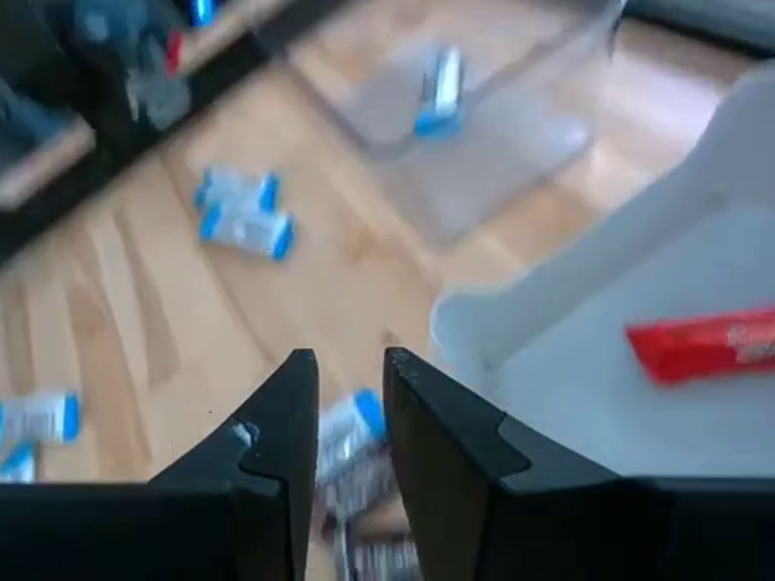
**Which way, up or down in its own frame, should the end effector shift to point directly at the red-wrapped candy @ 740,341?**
Down.

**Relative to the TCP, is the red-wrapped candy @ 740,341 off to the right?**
Yes

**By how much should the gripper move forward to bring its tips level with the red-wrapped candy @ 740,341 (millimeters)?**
Approx. 100 mm.

